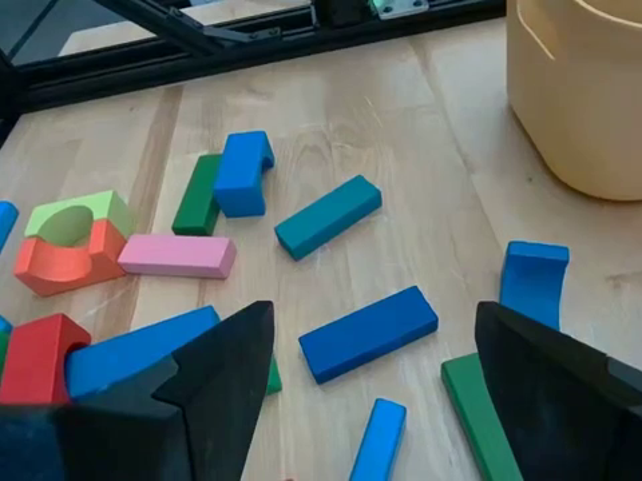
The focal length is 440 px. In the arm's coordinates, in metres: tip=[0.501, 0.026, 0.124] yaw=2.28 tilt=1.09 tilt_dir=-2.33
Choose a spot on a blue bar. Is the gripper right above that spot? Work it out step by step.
Blue bar: pixel (383, 433)
Going straight down, the gripper lands at: (413, 454)
Error right in the picture ≈ -0.011 m
Error up in the picture ≈ 0.003 m
Picture right, in the arm's axes = (cos(yaw), sin(yaw)) = (cos(2.28), sin(2.28)) = (-0.651, 0.759)
Picture up, in the arm's axes = (-sin(yaw), cos(yaw)) = (-0.759, -0.651)
Move = error right × picture right + error up × picture up = -0.011 × (-0.651, 0.759) + 0.003 × (-0.759, -0.651) = (0.005, -0.010) m
New position = tip + move = (0.501, 0.026) + (0.005, -0.010) = (0.506, 0.016) m
Length of the move = √(0.005² + (-0.010)²) = 0.011 m
Lined up (within 0.02 m)? 0.011 < 0.02, so yes
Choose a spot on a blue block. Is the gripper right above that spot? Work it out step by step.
Blue block: pixel (395, 321)
Going straight down, the gripper lands at: (413, 454)
Error right in the picture ≈ -0.001 m
Error up in the picture ≈ 0.062 m
Picture right, in the arm's axes = (cos(yaw), sin(yaw)) = (cos(2.28), sin(2.28)) = (-0.651, 0.759)
Picture up, in the arm's axes = (-sin(yaw), cos(yaw)) = (-0.759, -0.651)
Move = error right × picture right + error up × picture up = -0.001 × (-0.651, 0.759) + 0.062 × (-0.759, -0.651) = (-0.046, -0.041) m
New position = tip + move = (0.501, 0.026) + (-0.046, -0.041) = (0.455, -0.015) m
Length of the move = √((-0.046)² + (-0.041)²) = 0.062 m
Lined up (within 0.02 m)? 0.062 ≥ 0.02, so no
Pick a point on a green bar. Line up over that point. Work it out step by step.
Green bar: pixel (195, 215)
Going straight down, the gripper lands at: (413, 454)
Error right in the picture ≈ -0.129 m
Error up in the picture ≈ 0.153 m
Picture right, in the arm's axes = (cos(yaw), sin(yaw)) = (cos(2.28), sin(2.28)) = (-0.651, 0.759)
Picture up, in the arm's axes = (-sin(yaw), cos(yaw)) = (-0.759, -0.651)
Move = error right × picture right + error up × picture up = -0.129 × (-0.651, 0.759) + 0.153 × (-0.759, -0.651) = (-0.032, -0.198) m
New position = tip + move = (0.501, 0.026) + (-0.032, -0.198) = (0.469, -0.172) m
Length of the move = √((-0.032)² + (-0.198)²) = 0.201 m
Lined up before moving (within 0.02 m)? 0.201 ≥ 0.02, so no
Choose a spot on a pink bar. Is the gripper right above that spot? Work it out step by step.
Pink bar: pixel (161, 254)
Going straight down, the gripper lands at: (413, 454)
Error right in the picture ≈ -0.147 m
Error up in the picture ≈ 0.122 m
Picture right, in the arm's axes = (cos(yaw), sin(yaw)) = (cos(2.28), sin(2.28)) = (-0.651, 0.759)
Picture up, in the arm's axes = (-sin(yaw), cos(yaw)) = (-0.759, -0.651)
Move = error right × picture right + error up × picture up = -0.147 × (-0.651, 0.759) + 0.122 × (-0.759, -0.651) = (0.003, -0.191) m
New position = tip + move = (0.501, 0.026) + (0.003, -0.191) = (0.504, -0.165) m
Length of the move = √(0.003² + (-0.191)²) = 0.191 m
Lined up (within 0.02 m)? 0.191 ≥ 0.02, so no
